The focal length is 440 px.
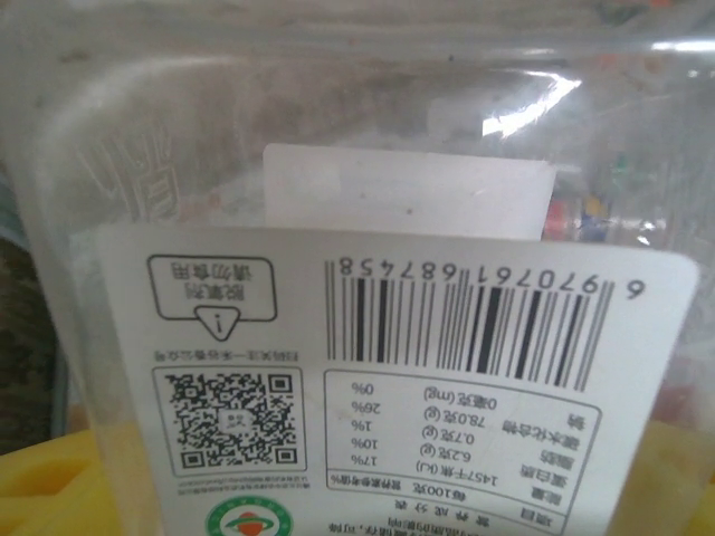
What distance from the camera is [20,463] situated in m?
0.068

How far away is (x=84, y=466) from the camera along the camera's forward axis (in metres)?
0.071

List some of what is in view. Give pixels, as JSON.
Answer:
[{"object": "clear bottle", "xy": [392, 336]}]

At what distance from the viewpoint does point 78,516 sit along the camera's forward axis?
0.057 m

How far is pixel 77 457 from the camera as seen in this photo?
0.234 feet

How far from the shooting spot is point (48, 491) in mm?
69

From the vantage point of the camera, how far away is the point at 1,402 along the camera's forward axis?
45.4 cm

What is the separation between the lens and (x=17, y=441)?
456mm

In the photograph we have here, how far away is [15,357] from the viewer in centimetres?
48.7
